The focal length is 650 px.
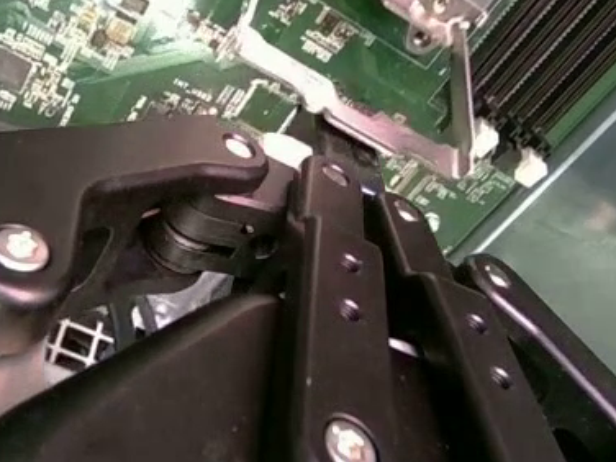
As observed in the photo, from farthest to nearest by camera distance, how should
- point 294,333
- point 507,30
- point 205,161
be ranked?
1. point 507,30
2. point 205,161
3. point 294,333

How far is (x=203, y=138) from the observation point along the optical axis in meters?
0.110

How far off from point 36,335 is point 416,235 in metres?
0.073

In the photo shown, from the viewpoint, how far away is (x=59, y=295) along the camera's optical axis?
7.0 cm

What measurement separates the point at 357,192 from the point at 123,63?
0.103m

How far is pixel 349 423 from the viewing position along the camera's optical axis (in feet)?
0.222

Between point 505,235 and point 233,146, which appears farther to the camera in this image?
point 505,235

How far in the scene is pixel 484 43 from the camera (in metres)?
0.192

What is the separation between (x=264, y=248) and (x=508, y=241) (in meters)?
0.130

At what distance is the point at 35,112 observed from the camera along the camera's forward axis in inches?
7.82

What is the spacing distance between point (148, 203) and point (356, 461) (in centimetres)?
5.3

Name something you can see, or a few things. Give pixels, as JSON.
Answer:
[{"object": "cpu cover", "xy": [387, 123]}]

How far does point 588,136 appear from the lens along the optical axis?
20.9 cm

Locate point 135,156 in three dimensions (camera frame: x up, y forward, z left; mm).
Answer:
(11, 96, 26)

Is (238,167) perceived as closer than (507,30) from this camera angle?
Yes

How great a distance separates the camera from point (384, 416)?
71 millimetres

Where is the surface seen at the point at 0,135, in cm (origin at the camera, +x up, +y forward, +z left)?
(1.3, 8.4, 4.1)

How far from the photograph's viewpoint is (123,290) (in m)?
0.104
